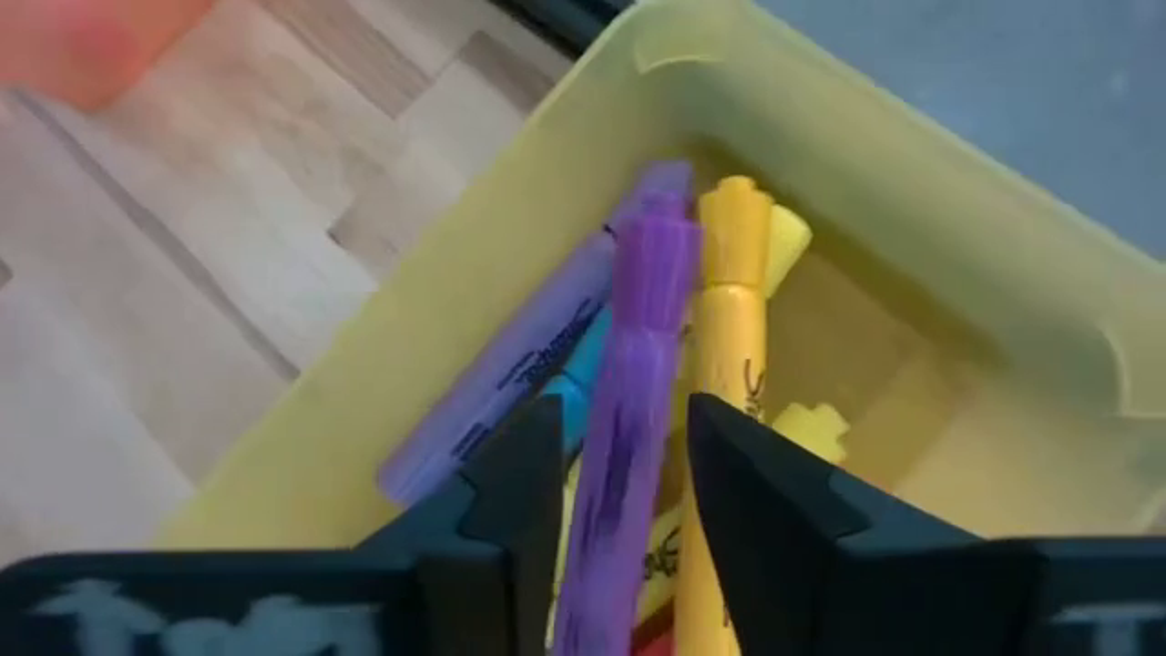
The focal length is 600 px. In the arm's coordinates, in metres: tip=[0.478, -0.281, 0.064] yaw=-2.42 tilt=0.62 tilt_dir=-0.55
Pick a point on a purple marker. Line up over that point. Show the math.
Purple marker: pixel (627, 420)
Spot straight below the gripper: (647, 429)
Error right in the picture ≈ -0.004 m
Error up in the picture ≈ 0.002 m
Picture right, in the arm's axes = (cos(yaw), sin(yaw)) = (cos(-2.42), sin(-2.42)) = (-0.751, -0.661)
Picture up, in the arm's axes = (-sin(yaw), cos(yaw)) = (0.661, -0.751)
Move = error right × picture right + error up × picture up = -0.004 × (-0.751, -0.661) + 0.002 × (0.661, -0.751) = (0.004, 0.001) m
Goal = tip + move = (0.478, -0.281) + (0.004, 0.001) = (0.482, -0.280) m
Length of the move = √(0.004² + 0.001²) = 0.004 m
Already lined up (within 0.02 m)? 0.004 < 0.02, so yes
